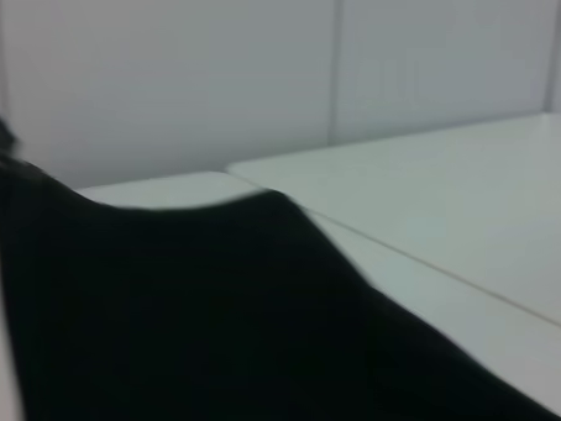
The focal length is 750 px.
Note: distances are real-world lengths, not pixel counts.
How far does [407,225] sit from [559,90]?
1.999 feet

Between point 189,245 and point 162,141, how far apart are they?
33.5cm

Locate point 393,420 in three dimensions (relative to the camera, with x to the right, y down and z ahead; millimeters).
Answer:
(57, 106, 381)

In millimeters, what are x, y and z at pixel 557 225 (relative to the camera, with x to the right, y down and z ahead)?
(249, 13, 672)

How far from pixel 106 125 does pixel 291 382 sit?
1.695 ft

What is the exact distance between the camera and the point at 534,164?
0.883 m

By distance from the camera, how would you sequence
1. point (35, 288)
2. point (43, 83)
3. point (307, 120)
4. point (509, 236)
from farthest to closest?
point (307, 120) → point (43, 83) → point (509, 236) → point (35, 288)

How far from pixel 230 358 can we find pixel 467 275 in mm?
217

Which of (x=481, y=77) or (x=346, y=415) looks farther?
(x=481, y=77)

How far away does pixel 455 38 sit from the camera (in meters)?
1.042

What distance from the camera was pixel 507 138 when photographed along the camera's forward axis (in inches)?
39.96

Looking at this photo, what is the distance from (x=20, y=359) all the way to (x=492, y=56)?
0.850m

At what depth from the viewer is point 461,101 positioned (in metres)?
1.087

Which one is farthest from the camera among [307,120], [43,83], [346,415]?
[307,120]

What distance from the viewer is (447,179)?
32.16 inches

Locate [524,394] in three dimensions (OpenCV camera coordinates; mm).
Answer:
(131, 99, 404)

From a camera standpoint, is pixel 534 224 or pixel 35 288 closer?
pixel 35 288

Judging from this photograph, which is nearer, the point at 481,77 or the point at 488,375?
the point at 488,375

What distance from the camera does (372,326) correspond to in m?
0.468

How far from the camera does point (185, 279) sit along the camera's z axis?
51.8 cm

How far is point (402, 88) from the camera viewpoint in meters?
1.026

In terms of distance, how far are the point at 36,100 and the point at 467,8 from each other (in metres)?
0.590

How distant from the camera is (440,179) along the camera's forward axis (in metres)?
0.817
